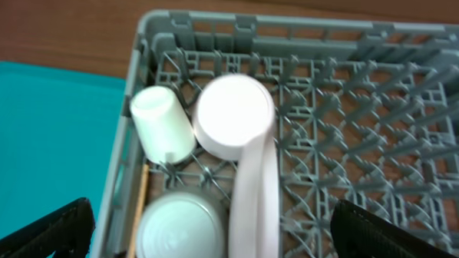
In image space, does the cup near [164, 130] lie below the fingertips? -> no
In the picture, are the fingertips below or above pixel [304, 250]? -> above
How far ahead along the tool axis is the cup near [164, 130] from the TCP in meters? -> about 0.199 m
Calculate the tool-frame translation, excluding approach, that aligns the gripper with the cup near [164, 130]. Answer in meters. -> left 0.058 m, down 0.065 m
